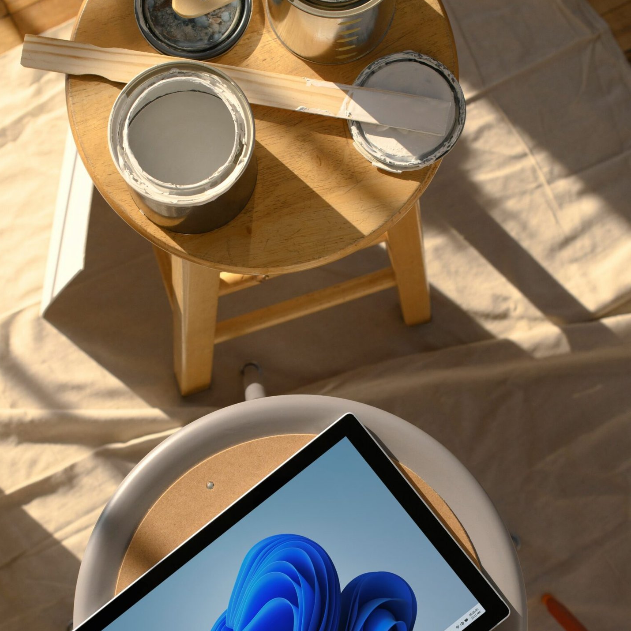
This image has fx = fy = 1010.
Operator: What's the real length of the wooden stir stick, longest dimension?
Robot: ~34.1 cm
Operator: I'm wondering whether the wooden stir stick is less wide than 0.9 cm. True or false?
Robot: False
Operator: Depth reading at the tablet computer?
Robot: ~81.0 cm
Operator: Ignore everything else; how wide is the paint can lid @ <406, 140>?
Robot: ~9.6 cm
